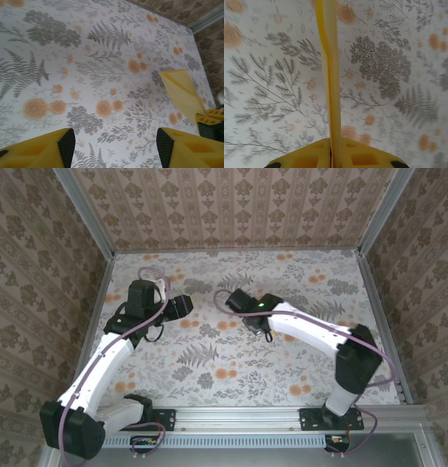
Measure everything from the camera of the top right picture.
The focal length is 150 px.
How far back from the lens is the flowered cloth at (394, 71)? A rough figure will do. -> ~0.31 m
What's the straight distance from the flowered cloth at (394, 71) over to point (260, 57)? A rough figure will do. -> ~0.24 m
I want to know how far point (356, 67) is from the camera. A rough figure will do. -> ~0.26 m
